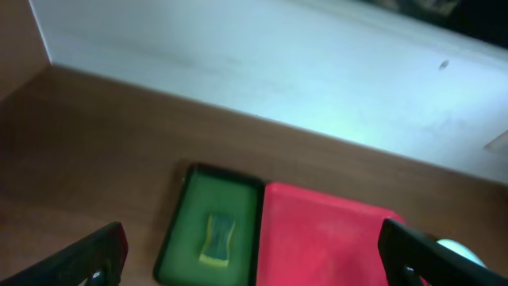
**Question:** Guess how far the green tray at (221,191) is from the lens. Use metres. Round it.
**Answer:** 0.62 metres.

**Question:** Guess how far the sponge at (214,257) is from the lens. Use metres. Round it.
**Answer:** 0.50 metres.

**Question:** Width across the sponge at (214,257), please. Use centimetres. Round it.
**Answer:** 5 centimetres.

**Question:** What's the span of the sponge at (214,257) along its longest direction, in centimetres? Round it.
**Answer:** 11 centimetres.

